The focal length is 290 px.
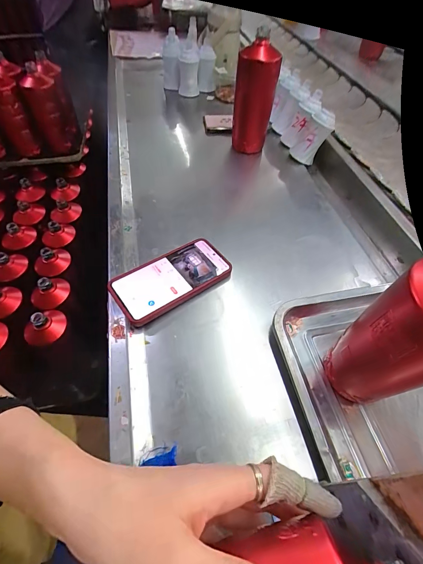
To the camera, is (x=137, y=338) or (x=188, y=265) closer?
(x=137, y=338)

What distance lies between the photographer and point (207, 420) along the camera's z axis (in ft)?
1.054

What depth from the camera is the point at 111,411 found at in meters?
0.317

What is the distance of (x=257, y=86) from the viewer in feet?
1.914

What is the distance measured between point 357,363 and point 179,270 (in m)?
0.256

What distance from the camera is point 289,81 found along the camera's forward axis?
0.747 metres

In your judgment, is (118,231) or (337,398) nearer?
(337,398)

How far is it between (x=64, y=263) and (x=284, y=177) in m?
0.564

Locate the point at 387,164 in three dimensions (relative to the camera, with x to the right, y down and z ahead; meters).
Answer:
(0.369, -0.248, 0.611)

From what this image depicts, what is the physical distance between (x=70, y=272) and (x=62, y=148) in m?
0.362

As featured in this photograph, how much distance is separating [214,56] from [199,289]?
83.9 centimetres

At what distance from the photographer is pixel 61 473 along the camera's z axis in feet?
0.547

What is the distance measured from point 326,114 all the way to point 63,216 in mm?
676

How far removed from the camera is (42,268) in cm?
67.7

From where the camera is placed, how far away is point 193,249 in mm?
453

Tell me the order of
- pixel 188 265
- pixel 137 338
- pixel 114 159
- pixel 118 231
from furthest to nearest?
pixel 114 159 > pixel 118 231 > pixel 188 265 > pixel 137 338

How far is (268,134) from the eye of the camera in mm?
755

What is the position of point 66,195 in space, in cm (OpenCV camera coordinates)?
(-41.0, -24.5, 82.2)

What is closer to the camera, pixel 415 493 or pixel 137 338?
pixel 415 493

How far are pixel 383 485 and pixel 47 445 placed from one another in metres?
0.226

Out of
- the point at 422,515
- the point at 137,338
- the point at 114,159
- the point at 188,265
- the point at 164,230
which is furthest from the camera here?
the point at 164,230

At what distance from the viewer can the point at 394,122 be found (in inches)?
28.86

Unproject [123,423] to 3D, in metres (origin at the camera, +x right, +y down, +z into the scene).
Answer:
(-0.093, 0.150, 0.308)
